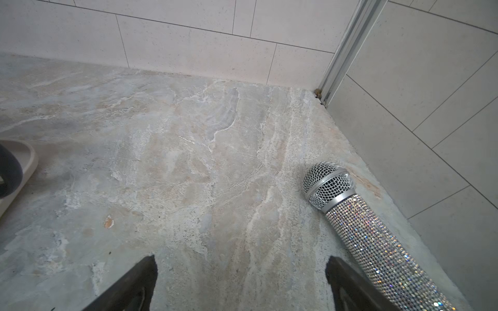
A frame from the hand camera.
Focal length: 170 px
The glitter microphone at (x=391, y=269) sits 0.14m from the gripper's fingertips.
